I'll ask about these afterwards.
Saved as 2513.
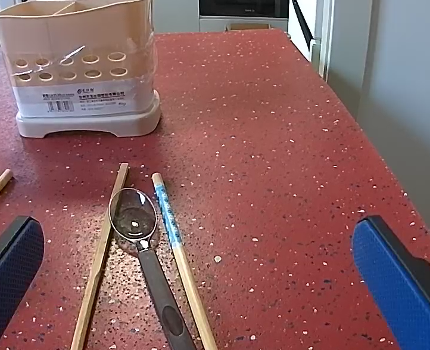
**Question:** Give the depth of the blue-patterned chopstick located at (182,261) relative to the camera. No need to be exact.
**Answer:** 22 centimeters.

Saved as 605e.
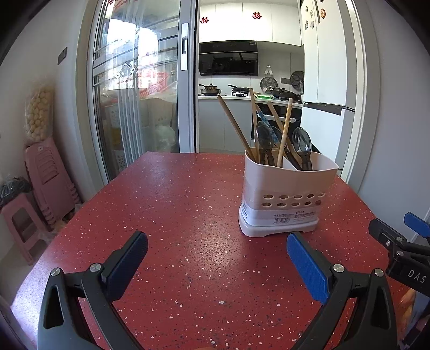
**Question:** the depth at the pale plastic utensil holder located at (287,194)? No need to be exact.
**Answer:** 22 centimeters.

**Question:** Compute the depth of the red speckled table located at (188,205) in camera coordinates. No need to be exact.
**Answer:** 34 centimeters.

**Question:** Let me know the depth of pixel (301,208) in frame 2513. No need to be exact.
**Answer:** 26 centimeters.

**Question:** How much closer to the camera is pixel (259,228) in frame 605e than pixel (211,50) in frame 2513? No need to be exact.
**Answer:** 30 centimeters.

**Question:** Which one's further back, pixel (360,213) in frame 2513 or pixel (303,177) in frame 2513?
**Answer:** Pixel (303,177) in frame 2513.

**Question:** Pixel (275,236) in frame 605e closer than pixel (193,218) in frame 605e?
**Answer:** Yep.

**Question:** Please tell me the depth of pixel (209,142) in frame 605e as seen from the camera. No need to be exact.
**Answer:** 213 centimeters.

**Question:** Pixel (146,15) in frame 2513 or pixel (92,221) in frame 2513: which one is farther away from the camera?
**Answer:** Pixel (146,15) in frame 2513.

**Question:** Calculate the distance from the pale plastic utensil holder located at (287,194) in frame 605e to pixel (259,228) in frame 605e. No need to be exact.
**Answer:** 7 centimeters.

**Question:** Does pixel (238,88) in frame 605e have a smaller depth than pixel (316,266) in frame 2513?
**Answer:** Nope.

